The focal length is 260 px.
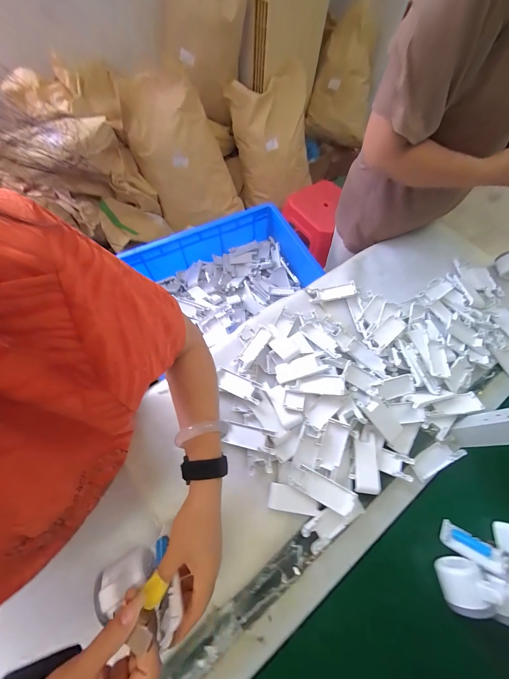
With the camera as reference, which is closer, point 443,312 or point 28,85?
point 443,312

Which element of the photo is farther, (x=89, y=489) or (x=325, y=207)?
(x=325, y=207)

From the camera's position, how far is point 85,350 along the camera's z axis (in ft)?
0.564

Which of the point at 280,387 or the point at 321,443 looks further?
the point at 280,387

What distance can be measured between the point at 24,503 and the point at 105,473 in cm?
8.4

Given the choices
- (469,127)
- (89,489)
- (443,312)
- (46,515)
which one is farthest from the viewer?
(443,312)

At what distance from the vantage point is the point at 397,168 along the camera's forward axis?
501 millimetres

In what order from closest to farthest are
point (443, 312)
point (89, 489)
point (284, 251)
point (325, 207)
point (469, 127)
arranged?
point (89, 489)
point (469, 127)
point (443, 312)
point (284, 251)
point (325, 207)

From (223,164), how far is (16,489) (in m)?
1.508

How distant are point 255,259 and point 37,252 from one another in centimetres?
78.9

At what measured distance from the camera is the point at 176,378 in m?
0.362

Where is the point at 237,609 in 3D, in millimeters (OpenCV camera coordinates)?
(-25, 400, 382)

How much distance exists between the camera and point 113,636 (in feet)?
0.758

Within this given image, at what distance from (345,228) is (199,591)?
34.40 inches

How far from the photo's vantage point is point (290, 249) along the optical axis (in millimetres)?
860

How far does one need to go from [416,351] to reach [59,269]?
1.933ft

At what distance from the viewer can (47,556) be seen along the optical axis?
245 millimetres

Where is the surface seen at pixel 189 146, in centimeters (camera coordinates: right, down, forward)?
(-30.2, -90.3, 120.2)

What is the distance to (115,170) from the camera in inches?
41.74

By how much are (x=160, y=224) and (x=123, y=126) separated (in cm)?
40.0

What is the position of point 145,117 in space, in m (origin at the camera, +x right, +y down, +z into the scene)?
(-0.458, -0.935, 1.084)

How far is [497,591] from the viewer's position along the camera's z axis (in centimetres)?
35.4

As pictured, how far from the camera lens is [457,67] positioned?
1.308 ft
